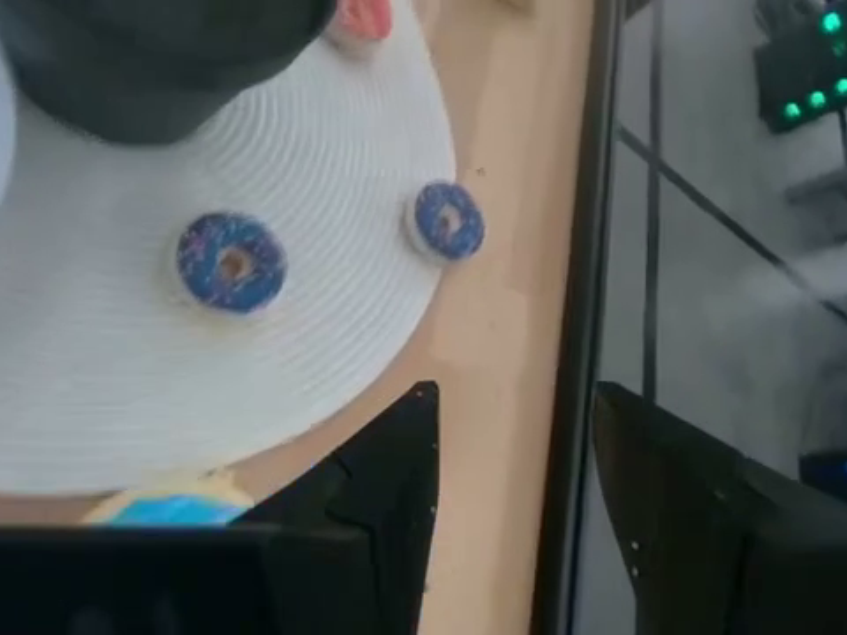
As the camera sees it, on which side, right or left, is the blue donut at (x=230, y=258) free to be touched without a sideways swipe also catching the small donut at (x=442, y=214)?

left

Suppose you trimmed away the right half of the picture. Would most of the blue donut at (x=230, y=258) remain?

yes

